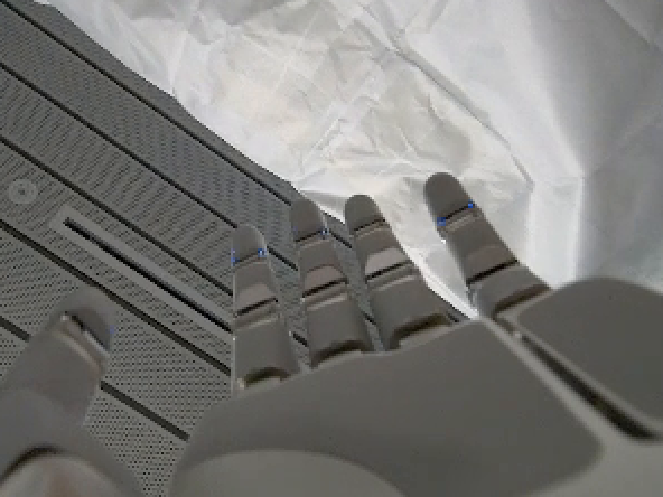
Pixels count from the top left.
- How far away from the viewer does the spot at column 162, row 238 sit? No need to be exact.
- ~1.4 m
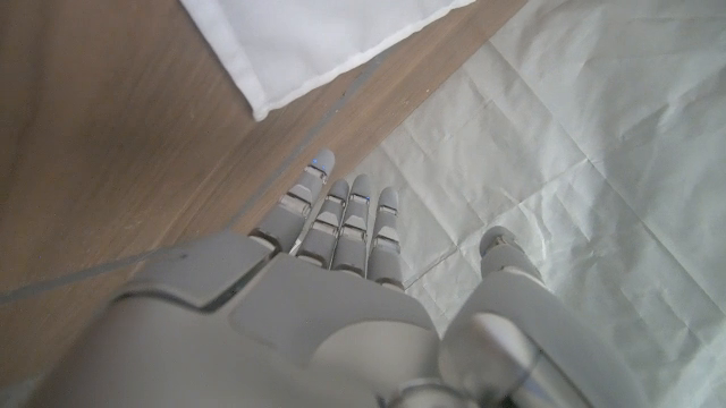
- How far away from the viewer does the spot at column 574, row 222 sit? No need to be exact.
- ~0.4 m
